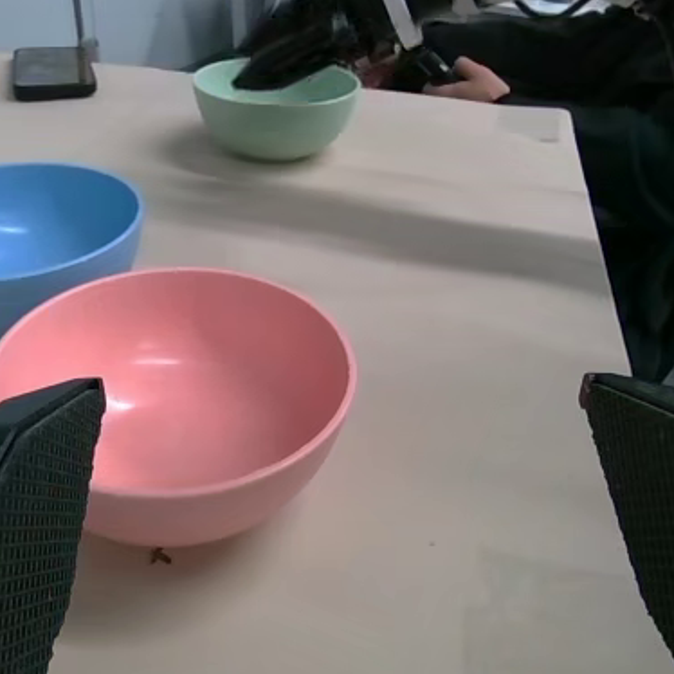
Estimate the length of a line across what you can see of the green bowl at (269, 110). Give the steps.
True size ≈ 11.8 cm
Endpoints: (196, 105), (351, 117)
Size in the image = √((351 - 196)² + (117 - 105)²) = 155 px
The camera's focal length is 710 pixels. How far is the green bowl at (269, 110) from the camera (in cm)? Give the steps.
Distance = focal length · true size / size in the image = 710 · 11.8 / 155 = 54.1 cm
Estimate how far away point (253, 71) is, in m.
0.45
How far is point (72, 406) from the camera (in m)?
0.09
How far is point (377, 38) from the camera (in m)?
0.41
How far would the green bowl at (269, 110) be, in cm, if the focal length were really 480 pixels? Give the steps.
Distance = focal length · true size / size in the image = 480 · 11.8 / 155 = 36.5 cm
